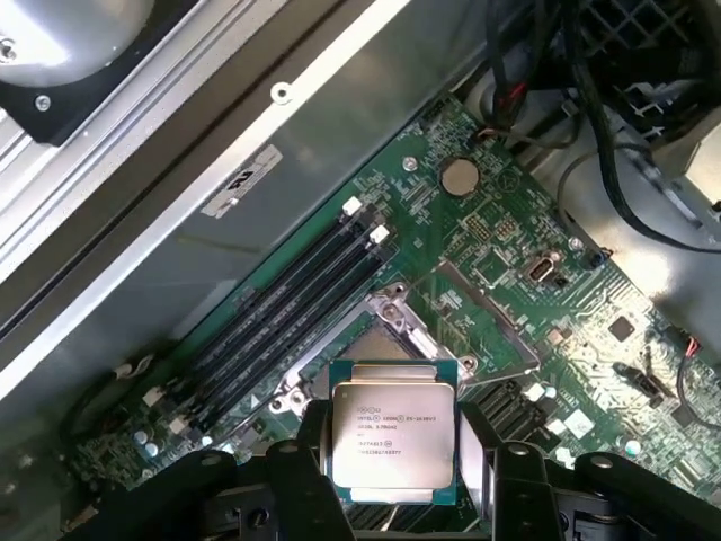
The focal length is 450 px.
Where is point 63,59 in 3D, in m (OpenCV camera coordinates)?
(-0.172, -0.126, 0.254)

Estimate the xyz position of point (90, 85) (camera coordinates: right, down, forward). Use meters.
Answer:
(-0.166, -0.118, 0.271)

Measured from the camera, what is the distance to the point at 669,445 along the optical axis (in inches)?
9.61

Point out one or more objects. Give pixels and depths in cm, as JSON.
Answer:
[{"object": "motherboard", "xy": [508, 259], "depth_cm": 24.7}, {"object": "cpu", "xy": [393, 426], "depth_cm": 14.0}]

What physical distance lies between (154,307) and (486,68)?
222 mm

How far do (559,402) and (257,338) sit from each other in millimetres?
174

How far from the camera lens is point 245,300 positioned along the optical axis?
0.826 ft

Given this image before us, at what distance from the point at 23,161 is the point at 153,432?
19.2 cm

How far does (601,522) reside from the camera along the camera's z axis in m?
0.09

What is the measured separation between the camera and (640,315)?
0.801 feet

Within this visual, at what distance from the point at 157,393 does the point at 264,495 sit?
168 millimetres

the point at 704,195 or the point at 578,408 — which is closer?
the point at 704,195

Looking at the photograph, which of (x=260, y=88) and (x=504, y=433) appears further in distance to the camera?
(x=504, y=433)

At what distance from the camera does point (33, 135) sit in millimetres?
272

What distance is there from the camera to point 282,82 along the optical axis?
0.320 ft

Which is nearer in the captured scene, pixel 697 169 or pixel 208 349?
pixel 697 169

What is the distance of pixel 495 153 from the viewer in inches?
9.72

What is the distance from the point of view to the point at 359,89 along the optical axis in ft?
0.50
